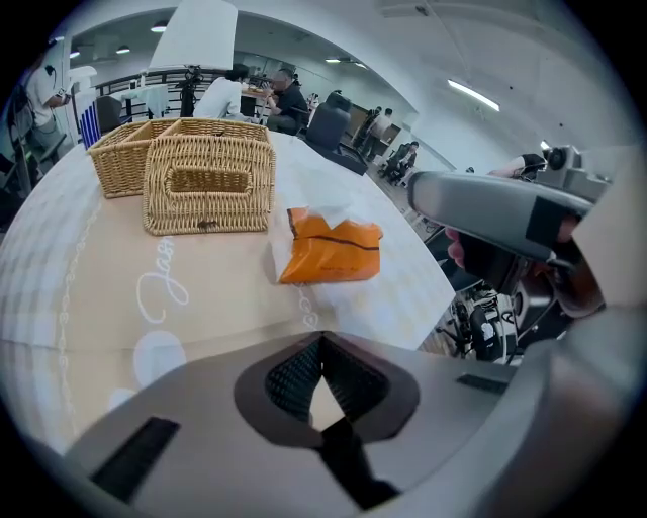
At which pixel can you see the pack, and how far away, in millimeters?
(331, 245), 174 millimeters

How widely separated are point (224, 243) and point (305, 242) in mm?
107

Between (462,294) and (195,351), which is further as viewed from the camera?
(462,294)

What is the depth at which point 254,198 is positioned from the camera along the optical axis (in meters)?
0.19

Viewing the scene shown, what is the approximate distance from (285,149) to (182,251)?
444 mm

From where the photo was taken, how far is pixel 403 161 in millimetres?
3250

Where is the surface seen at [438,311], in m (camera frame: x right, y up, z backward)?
(0.261, -0.120, -0.287)

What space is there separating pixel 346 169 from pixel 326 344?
59.1cm

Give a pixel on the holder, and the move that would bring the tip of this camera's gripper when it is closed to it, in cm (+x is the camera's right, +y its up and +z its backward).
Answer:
[208,188], offset (-16.0, 14.6, -5.7)

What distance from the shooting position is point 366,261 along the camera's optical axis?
0.639 ft

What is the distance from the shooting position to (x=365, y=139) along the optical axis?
3.56 m

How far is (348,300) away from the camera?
0.677 ft

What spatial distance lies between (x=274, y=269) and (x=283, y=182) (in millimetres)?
217

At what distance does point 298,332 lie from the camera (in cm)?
15.6

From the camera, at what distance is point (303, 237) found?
0.16 m

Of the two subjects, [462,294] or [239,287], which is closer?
[239,287]

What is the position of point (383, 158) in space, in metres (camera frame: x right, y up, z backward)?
(1.751, 2.858, -3.751)

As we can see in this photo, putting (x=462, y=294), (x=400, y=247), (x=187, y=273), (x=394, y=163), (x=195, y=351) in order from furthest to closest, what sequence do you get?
(x=394, y=163) → (x=462, y=294) → (x=400, y=247) → (x=187, y=273) → (x=195, y=351)

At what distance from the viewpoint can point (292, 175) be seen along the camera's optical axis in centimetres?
34.2
